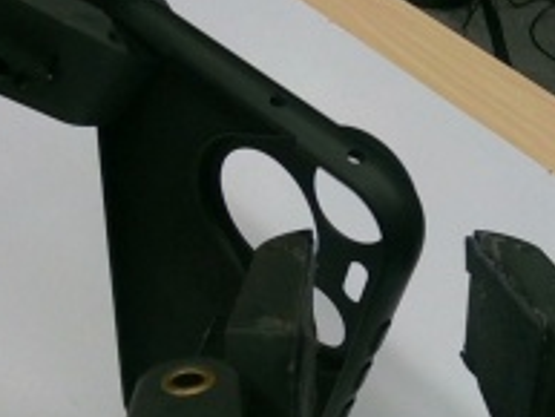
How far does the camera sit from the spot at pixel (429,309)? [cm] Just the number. 31.7
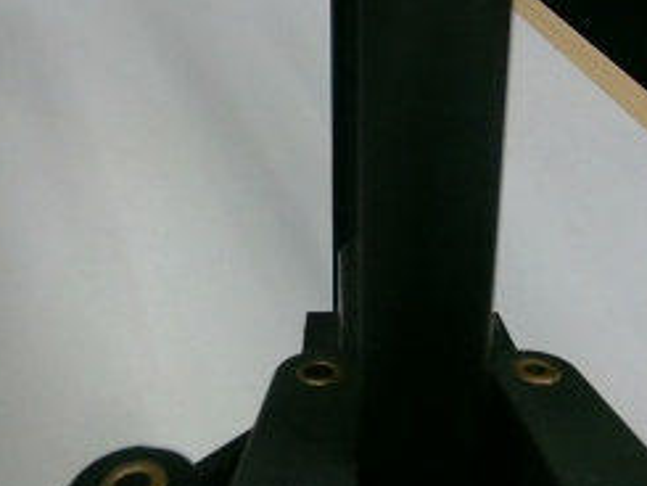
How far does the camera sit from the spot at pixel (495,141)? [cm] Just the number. 5.2
